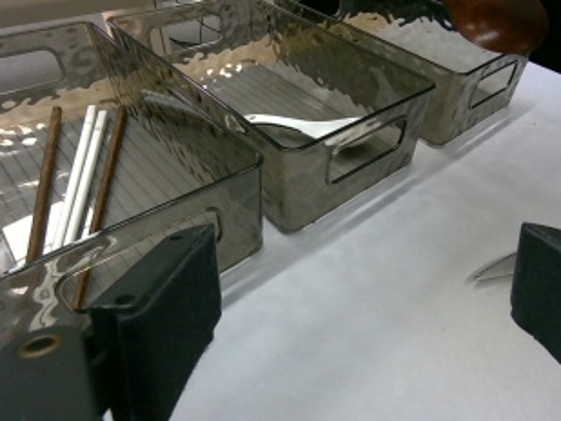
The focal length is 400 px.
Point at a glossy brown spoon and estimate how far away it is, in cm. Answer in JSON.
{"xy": [503, 24], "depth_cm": 25.7}
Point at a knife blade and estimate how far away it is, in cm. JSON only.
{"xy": [500, 267], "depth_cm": 28.1}
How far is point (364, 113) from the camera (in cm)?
38.6
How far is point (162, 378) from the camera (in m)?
0.069
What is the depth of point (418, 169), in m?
0.359
